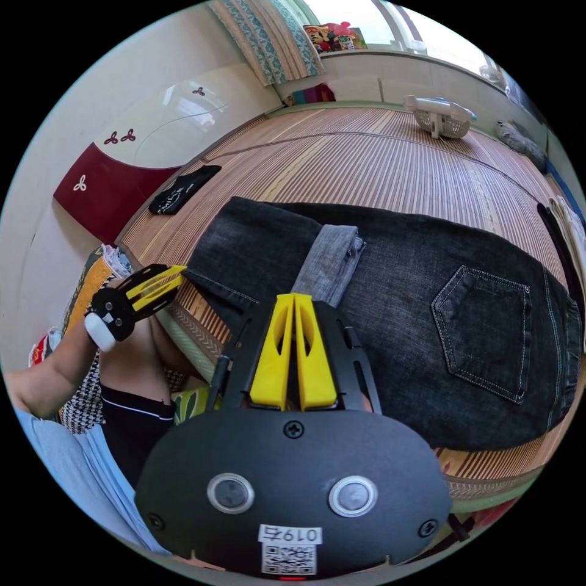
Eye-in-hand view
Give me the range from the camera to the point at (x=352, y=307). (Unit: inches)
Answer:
10.6 in
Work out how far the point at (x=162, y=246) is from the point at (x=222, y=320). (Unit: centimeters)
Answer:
59.8 cm
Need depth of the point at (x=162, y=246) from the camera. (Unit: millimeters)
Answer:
618 mm
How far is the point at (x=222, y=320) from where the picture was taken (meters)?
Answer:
0.341 m
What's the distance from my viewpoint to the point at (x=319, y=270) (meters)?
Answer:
0.279 m
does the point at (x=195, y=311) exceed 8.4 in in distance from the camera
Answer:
yes
